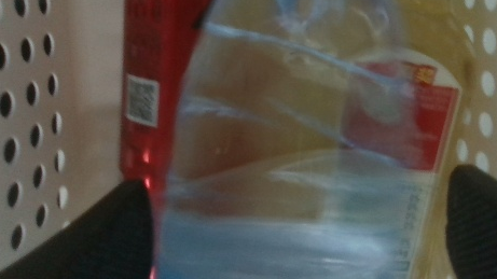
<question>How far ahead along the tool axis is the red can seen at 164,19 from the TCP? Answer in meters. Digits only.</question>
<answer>0.100</answer>
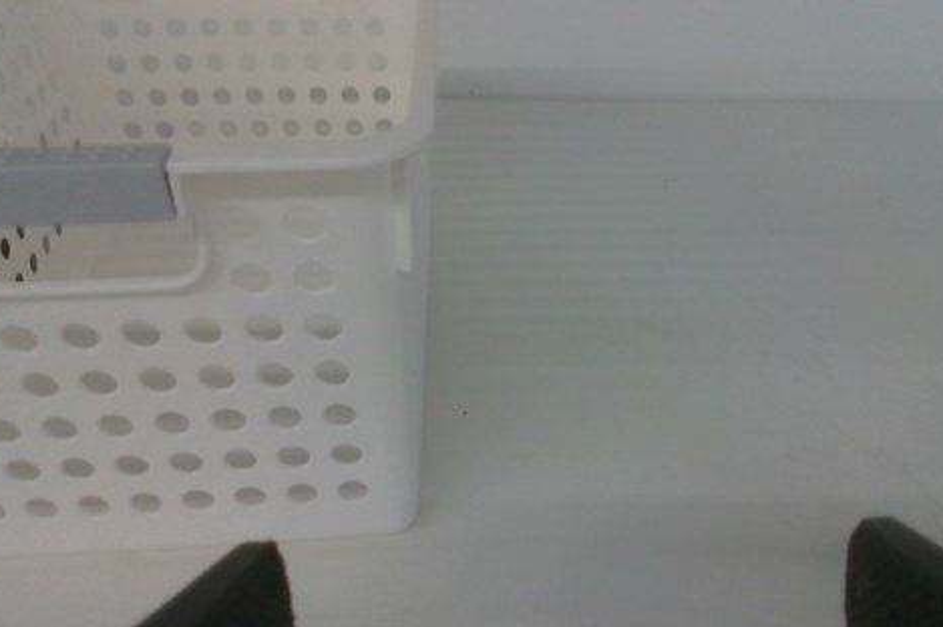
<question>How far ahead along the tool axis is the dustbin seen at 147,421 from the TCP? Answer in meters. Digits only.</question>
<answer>0.137</answer>
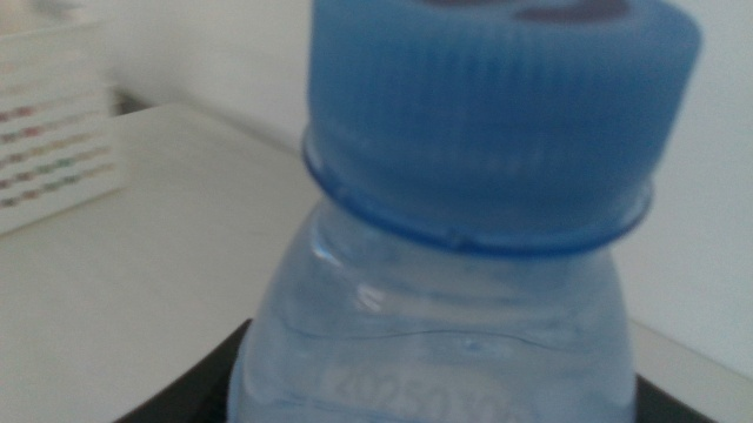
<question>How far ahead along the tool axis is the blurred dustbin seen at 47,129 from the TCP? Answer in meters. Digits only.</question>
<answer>0.293</answer>
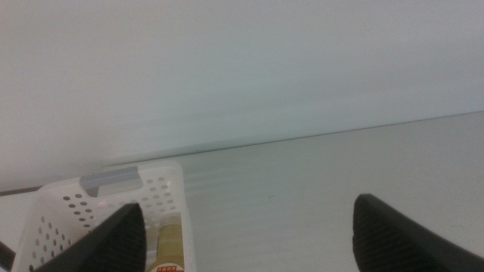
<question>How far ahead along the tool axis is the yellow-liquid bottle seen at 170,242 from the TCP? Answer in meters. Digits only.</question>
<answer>0.287</answer>
